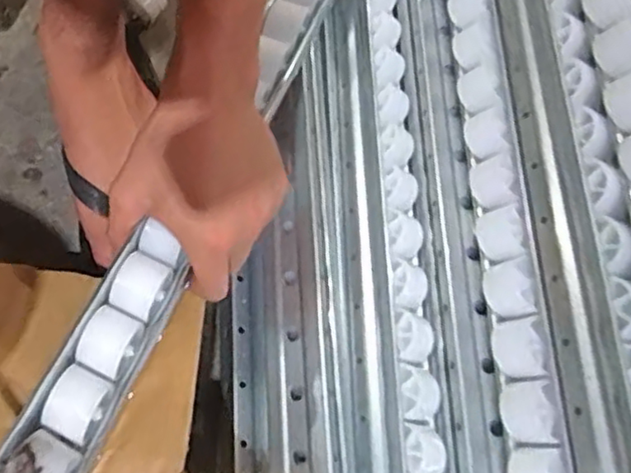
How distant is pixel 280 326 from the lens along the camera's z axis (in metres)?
0.436

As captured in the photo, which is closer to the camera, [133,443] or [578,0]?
[133,443]

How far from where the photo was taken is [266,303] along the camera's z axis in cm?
44.9

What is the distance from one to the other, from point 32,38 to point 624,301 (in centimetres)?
49.5

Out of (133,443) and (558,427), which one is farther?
(558,427)

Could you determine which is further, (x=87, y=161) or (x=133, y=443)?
(x=87, y=161)

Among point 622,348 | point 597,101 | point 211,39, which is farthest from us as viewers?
point 597,101

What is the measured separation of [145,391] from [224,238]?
0.104m

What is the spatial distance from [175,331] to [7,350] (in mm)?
105

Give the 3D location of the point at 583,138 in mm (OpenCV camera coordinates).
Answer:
(157, -62, 430)

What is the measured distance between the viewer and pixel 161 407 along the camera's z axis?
1.232 ft

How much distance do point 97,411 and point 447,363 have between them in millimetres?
222

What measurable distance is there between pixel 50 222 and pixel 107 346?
0.618 ft

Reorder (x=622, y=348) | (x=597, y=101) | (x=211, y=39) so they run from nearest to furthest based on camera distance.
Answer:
(x=211, y=39), (x=622, y=348), (x=597, y=101)

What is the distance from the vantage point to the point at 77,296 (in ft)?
1.367

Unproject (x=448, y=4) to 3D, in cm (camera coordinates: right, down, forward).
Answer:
(10.0, -18.4, 52.2)

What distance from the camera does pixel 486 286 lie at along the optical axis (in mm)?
454

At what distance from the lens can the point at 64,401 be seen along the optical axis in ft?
1.089

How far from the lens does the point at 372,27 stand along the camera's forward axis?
0.540m

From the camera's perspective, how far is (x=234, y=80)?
354mm

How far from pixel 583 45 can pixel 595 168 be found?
0.084 meters

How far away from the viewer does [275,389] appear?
0.430 meters

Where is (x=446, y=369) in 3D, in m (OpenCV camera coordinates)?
(0.078, 0.083, 0.452)
